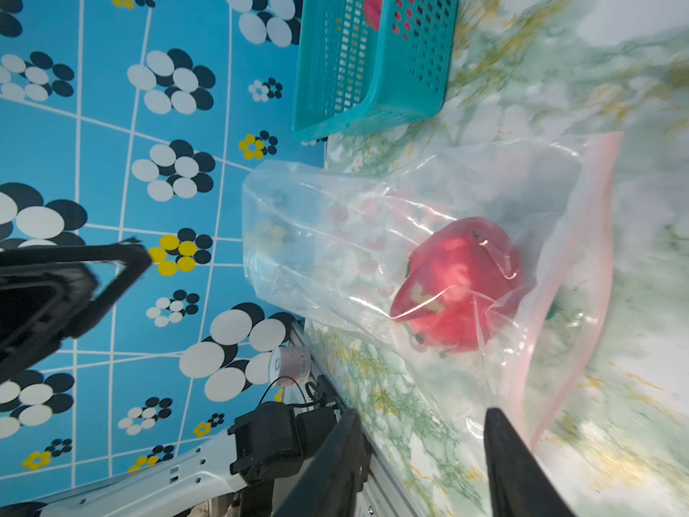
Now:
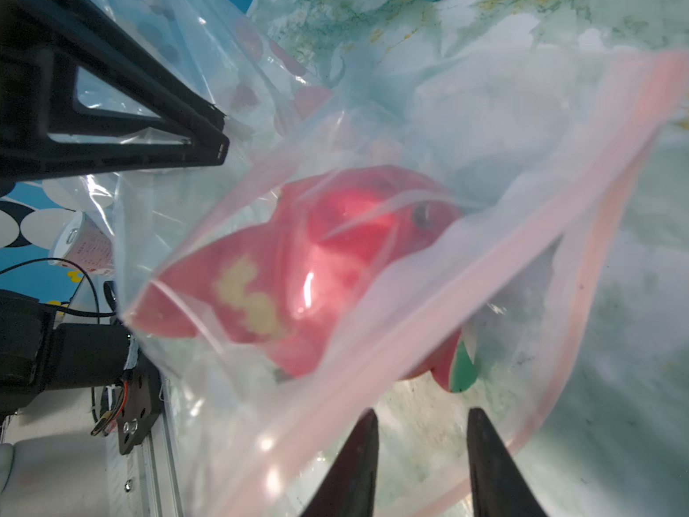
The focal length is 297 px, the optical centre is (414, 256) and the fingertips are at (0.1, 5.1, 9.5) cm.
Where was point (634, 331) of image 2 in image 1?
[627, 235]
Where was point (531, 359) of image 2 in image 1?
[582, 283]
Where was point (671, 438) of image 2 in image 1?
[673, 283]
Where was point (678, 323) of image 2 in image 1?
[647, 218]
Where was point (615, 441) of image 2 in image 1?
[645, 302]
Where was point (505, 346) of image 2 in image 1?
[567, 285]
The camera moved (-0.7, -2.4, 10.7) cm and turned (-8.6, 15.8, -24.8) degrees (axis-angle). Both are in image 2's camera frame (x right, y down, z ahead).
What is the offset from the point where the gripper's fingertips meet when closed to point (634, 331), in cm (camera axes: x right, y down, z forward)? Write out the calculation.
In image 1: (627, 235)
Lens distortion: small
Corrected for the turn = (627, 235) rotated by (8.6, -15.8, 24.8) degrees = (523, 260)
Disparity in x = 523 - 634 = -111 px
Pixels from centre = 523 - 414 = 109 px
Depth = (focal length * move right - pixels from centre * move ahead) / disparity = (297 * (-0.7) - 109 * 10.7) / (-111) = (-207.9 - 1166.3) / (-111) = -1374.2 / (-111) = 12.4 cm
Right of the camera: about 9.2 cm
Down from the camera: about 2.9 cm
Offset = (right, down, depth) - fingertips = (9.2, 2.9, 12.4) - (0.1, 5.1, 9.5) = (9.1, -2.2, 2.9) cm
Is that point where the fingertips would close? no
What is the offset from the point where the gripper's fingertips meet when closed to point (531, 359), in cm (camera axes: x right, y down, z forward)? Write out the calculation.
In image 1: (582, 283)
Lens distortion: small
Corrected for the turn = (582, 283) rotated by (8.6, -15.8, 24.8) degrees = (473, 283)
Disparity in y = 283 - 359 = -76 px
Pixels from centre = 283 - 256 = 27 px
Depth = (focal length * move down - pixels from centre * move ahead) / disparity = (297 * (-2.4) - 27 * 10.7) / (-76) = (-712.8 - 288.9) / (-76) = -1001.7 / (-76) = 13.2 cm
Right of the camera: about 5.2 cm
Down from the camera: about 4.3 cm
Offset = (right, down, depth) - fingertips = (5.2, 4.3, 13.2) - (0.1, 5.1, 9.5) = (5.1, -0.8, 3.7) cm
Is that point where the fingertips would close? no
